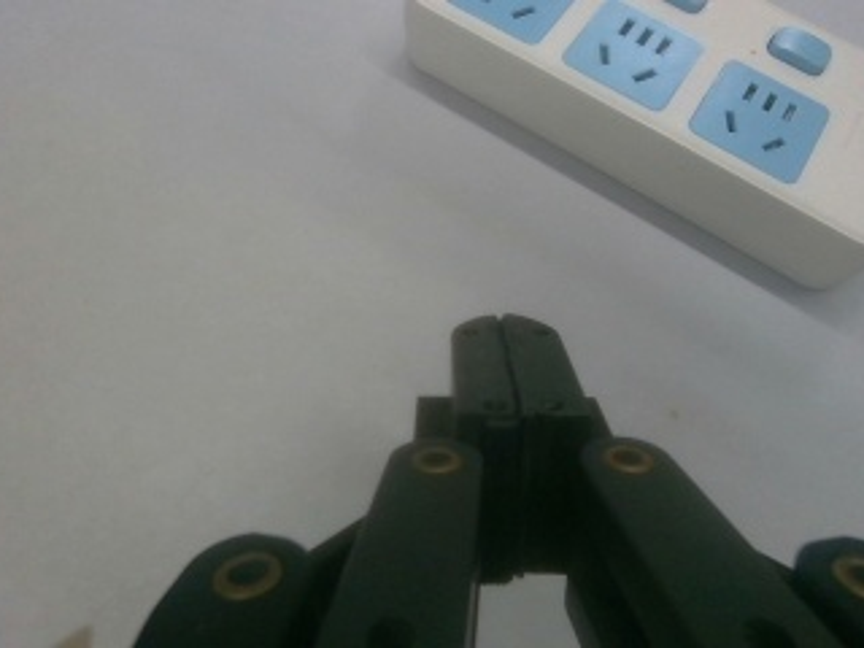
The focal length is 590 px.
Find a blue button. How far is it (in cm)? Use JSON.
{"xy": [795, 47], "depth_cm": 17.9}
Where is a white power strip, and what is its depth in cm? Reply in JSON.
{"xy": [776, 133], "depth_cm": 17.0}
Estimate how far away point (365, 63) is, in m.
0.207
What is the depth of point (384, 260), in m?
0.180
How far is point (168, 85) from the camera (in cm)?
19.8
